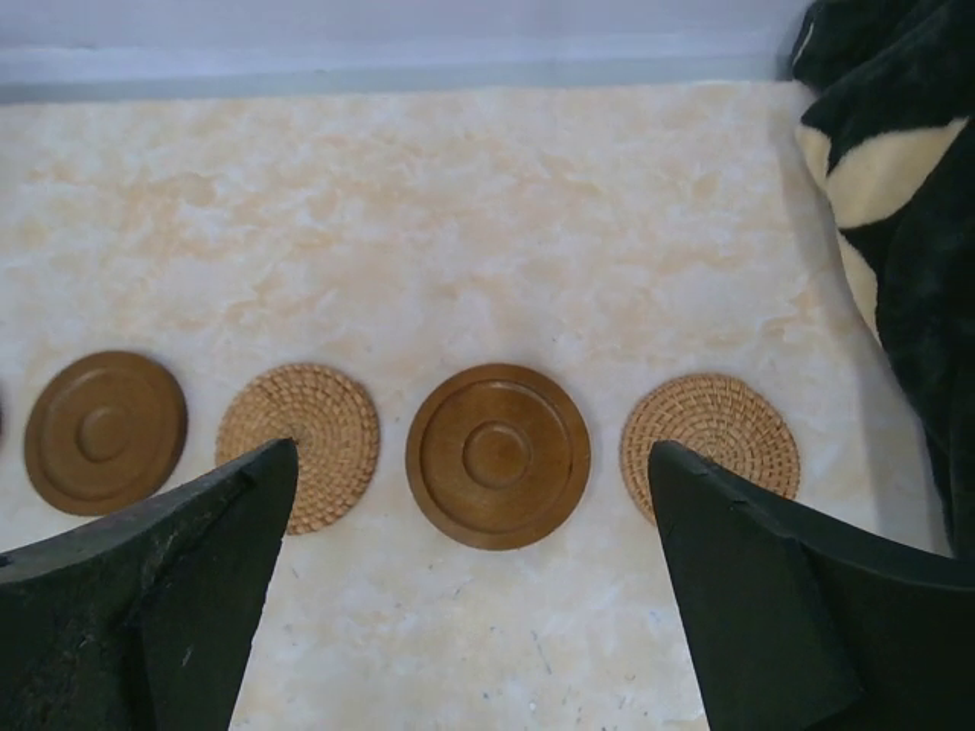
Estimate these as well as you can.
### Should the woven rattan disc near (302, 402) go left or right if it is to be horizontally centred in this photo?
right

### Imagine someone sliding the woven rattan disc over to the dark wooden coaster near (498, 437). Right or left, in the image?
right

